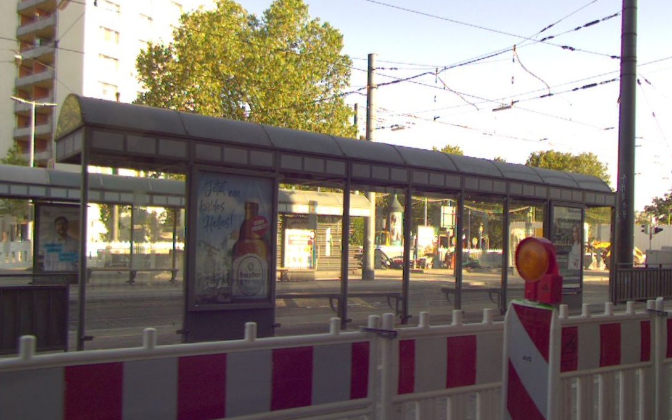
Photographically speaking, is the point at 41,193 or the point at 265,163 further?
the point at 41,193

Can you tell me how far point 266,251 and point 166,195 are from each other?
927cm

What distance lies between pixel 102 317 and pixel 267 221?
16.0 ft

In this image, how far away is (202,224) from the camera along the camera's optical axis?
8.17m

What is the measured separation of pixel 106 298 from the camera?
14717 millimetres

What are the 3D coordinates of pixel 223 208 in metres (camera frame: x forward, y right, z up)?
(8.34, -1.54, 0.01)

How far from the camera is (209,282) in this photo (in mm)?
8167

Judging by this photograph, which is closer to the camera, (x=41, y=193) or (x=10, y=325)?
(x=10, y=325)

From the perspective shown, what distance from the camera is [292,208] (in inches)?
773

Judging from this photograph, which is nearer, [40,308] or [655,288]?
[40,308]

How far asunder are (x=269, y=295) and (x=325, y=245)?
45.5 ft

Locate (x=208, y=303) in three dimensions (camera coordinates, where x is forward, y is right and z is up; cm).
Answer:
(813, -172, -120)

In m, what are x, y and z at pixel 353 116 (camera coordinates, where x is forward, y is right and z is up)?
(52.99, 1.52, 7.72)

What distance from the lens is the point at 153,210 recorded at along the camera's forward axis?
18541mm

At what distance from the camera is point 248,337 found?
832 cm

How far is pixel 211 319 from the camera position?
8219mm

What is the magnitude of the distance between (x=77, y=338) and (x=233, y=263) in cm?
217

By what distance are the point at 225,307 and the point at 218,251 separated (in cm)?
76

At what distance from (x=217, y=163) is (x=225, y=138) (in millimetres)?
381

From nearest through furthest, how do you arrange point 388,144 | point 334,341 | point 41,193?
point 334,341 → point 388,144 → point 41,193

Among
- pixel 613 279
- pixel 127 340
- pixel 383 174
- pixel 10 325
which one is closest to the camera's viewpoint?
pixel 10 325

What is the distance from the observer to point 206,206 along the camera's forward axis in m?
8.23

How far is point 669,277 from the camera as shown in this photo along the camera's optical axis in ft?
52.3
